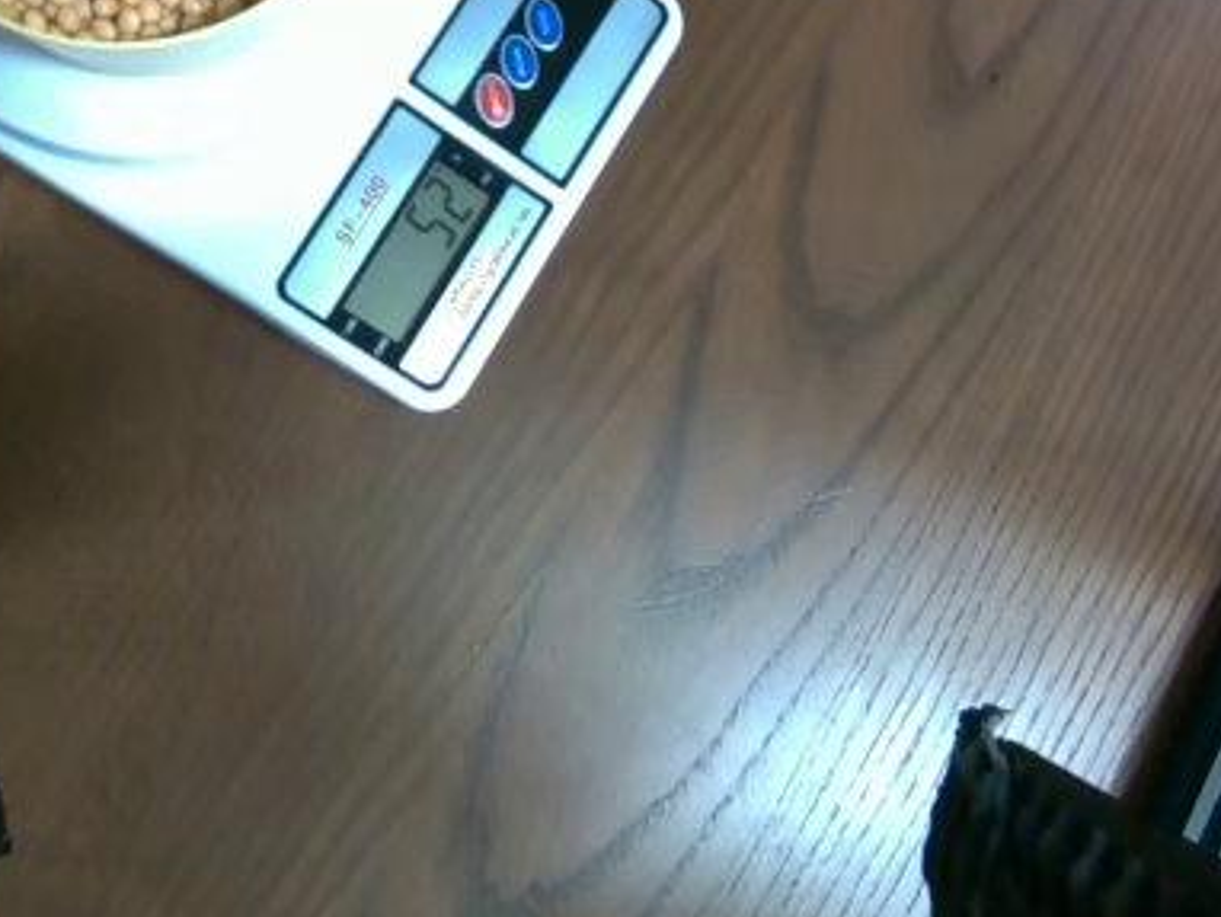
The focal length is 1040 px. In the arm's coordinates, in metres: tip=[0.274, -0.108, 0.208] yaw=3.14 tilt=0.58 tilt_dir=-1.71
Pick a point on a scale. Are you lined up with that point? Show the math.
Scale: pixel (353, 167)
Spot straight below the gripper: (401, 629)
Error right in the picture ≈ -0.017 m
Error up in the picture ≈ 0.132 m
Picture right, in the arm's axes = (cos(yaw), sin(yaw)) = (cos(3.14), sin(3.14)) = (-1.000, 0.002)
Picture up, in the arm's axes = (-sin(yaw), cos(yaw)) = (-0.002, -1.000)
Move = error right · picture right + error up · picture up = -0.017 · (-1.000, 0.002) + 0.132 · (-0.002, -1.000) = (0.017, -0.132) m
New position = tip + move = (0.274, -0.108) + (0.017, -0.132) = (0.291, -0.240) m
Distance to move = √(0.017² + (-0.132)²) = 0.133 m
Lined up (within 0.02 m)? 0.133 ≥ 0.02, so no
